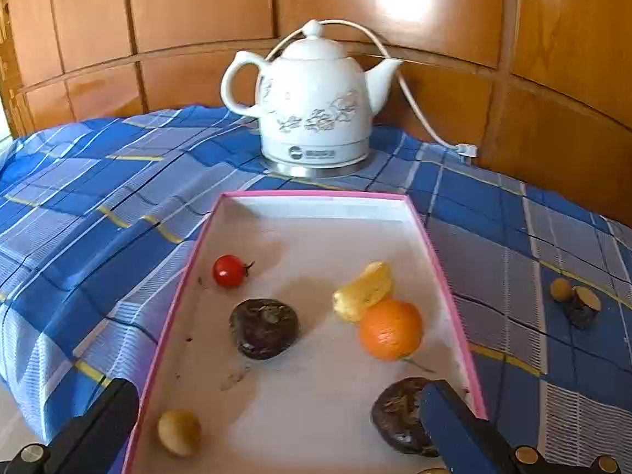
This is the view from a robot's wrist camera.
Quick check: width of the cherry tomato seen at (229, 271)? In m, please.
Something like 0.027 metres.
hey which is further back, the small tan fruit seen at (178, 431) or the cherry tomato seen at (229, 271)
My answer is the cherry tomato.
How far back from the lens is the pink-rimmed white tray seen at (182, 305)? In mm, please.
It's roughly 231 millimetres from the lens.
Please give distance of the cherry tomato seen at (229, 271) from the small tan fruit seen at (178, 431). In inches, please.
It's about 5.1 inches.
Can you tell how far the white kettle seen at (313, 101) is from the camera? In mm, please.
Its depth is about 340 millimetres.
